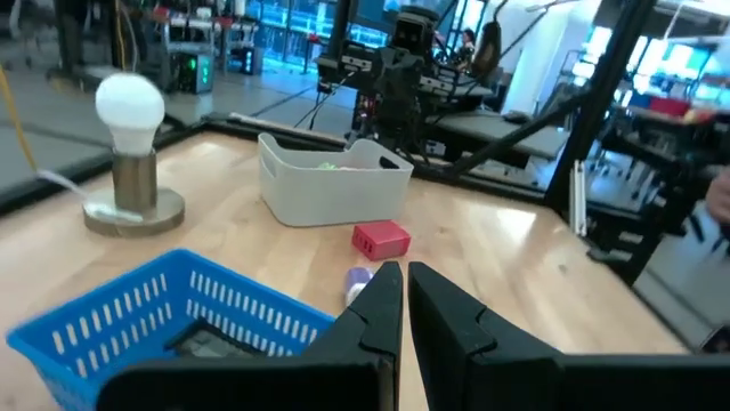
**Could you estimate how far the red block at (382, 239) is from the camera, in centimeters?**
47.1 cm.

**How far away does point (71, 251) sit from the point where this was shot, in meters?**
0.369 m.

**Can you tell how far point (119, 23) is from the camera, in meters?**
3.512 m.

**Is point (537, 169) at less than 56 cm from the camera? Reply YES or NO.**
NO.

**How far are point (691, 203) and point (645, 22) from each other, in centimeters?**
40.6 cm.

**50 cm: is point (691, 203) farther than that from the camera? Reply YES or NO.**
YES.

